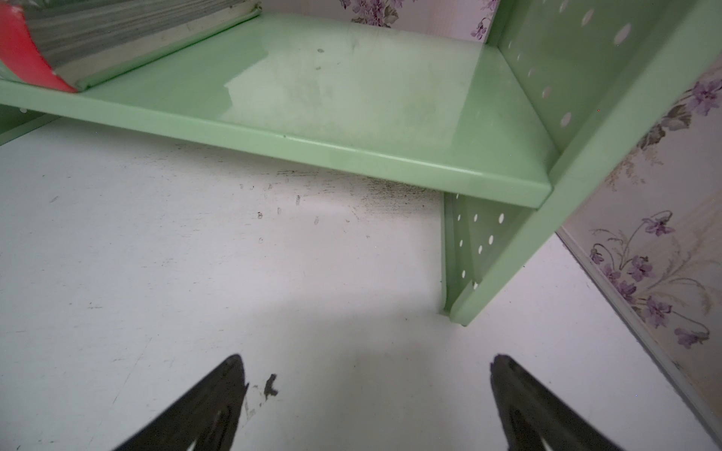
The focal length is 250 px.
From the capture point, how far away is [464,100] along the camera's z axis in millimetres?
138

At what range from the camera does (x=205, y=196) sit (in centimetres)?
25.1

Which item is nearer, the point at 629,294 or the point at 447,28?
the point at 629,294

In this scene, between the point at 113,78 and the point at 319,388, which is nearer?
the point at 113,78

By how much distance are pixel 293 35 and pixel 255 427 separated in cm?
25.6

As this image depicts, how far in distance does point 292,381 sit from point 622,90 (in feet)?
0.64

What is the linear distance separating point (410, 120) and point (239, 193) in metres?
0.21

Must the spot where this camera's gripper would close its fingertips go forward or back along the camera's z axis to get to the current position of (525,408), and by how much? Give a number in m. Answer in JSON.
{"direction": "back", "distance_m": 0.021}

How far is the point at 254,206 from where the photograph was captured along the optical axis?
24.9cm

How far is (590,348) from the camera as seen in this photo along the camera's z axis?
0.608 feet

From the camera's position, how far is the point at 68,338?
16.2cm

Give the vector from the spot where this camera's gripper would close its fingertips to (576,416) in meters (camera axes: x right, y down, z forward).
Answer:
(0.055, -0.005, -0.030)

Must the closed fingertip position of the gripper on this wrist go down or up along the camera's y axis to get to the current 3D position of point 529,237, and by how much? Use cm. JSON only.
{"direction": "up", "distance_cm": 4.5}

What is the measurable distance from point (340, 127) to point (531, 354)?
19.1 centimetres

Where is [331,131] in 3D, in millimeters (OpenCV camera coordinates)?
(-14, -36, 105)

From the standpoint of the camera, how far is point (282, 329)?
177 mm

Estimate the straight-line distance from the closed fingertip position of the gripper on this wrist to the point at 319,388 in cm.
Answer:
8.1

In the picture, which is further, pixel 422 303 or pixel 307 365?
pixel 422 303

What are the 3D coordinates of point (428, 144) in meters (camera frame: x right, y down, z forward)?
(0.026, -0.031, 0.105)

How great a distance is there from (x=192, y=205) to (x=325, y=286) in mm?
154

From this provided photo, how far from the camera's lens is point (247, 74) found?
0.14 m

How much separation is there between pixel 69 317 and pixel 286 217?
6.20 inches

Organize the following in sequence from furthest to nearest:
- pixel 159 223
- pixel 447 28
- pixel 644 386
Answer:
pixel 447 28, pixel 159 223, pixel 644 386

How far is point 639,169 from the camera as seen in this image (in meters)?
0.27

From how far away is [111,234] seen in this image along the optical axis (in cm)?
21.4

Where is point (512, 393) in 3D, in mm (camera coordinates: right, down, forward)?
(46, 50, 79)

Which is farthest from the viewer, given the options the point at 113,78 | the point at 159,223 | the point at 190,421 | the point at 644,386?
the point at 159,223
